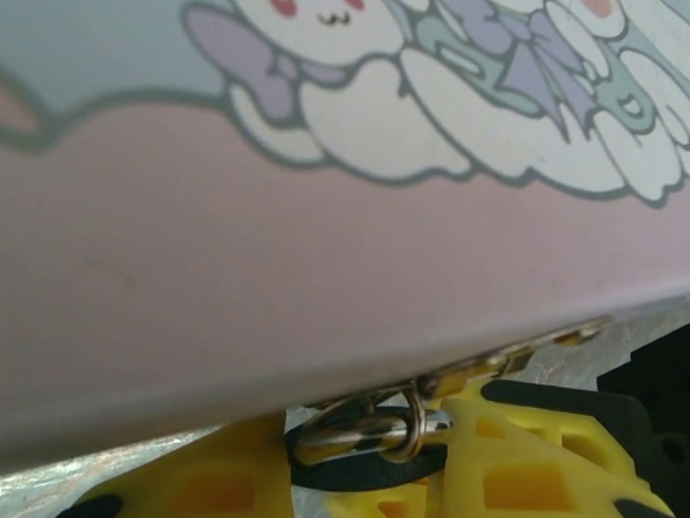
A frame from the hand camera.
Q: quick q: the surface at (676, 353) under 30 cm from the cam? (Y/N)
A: Y
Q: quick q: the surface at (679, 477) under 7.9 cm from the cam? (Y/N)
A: N
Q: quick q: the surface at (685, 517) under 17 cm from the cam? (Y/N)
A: Y
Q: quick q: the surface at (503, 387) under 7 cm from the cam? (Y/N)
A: N
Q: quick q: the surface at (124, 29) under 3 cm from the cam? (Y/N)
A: N
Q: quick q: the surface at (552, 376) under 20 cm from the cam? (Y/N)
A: N
